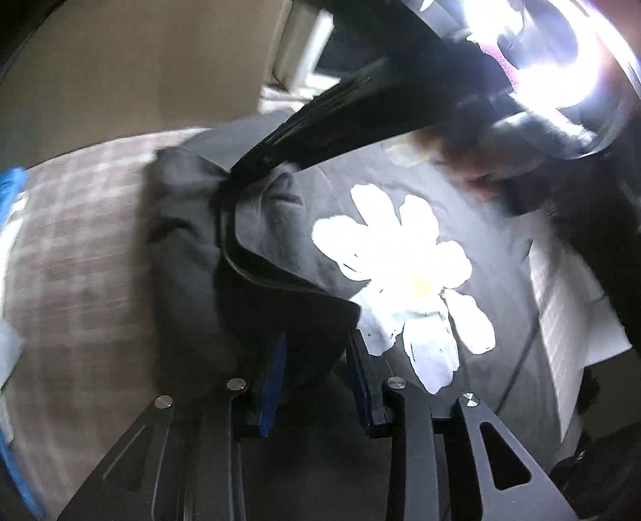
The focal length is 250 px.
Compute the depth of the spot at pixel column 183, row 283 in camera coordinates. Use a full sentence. The estimated depth of the spot at pixel column 183, row 283 from the camera is 12.7 cm.
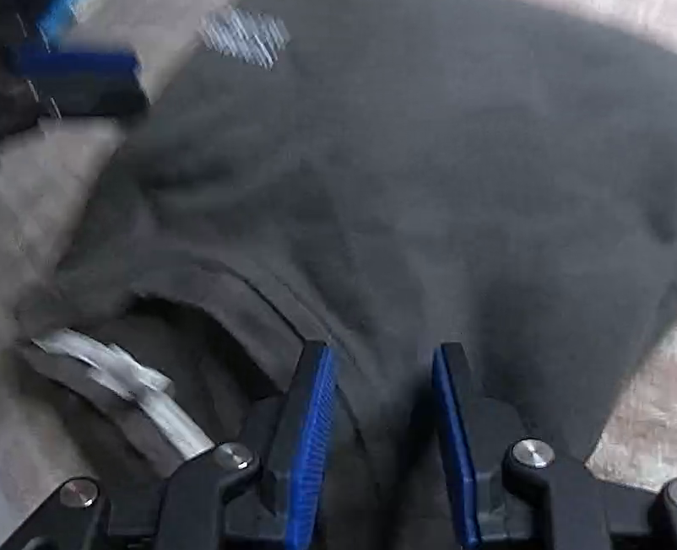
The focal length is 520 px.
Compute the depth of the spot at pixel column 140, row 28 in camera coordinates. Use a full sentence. The estimated depth of the spot at pixel column 140, row 28 from the camera is 35.0 cm.
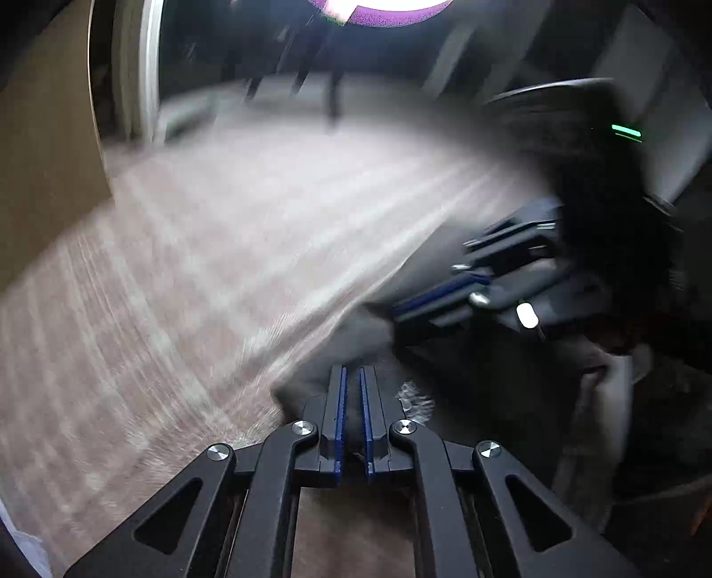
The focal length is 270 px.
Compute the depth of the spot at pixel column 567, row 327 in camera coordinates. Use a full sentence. The estimated depth of the spot at pixel column 567, row 327 from the camera is 9.4 cm.
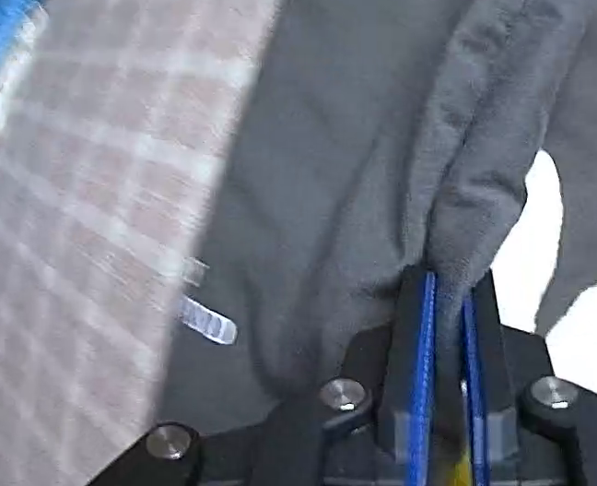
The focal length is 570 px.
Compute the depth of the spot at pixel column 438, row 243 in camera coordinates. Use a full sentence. The estimated depth of the spot at pixel column 438, row 243 from the camera is 14.0 cm.
